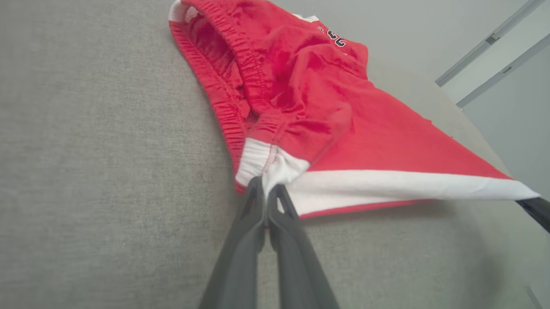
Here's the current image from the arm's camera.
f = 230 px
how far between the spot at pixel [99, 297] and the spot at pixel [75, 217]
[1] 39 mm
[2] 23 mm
1
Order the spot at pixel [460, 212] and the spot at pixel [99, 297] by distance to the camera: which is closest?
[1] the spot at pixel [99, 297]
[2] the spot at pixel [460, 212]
1
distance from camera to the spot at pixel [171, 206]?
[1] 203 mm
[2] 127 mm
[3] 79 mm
2
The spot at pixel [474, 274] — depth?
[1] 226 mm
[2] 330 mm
1
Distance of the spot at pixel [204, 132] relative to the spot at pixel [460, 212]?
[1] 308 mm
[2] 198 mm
1
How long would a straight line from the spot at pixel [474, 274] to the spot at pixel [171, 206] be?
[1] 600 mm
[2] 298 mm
2
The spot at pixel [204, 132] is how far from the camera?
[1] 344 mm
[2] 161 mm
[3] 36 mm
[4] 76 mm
2
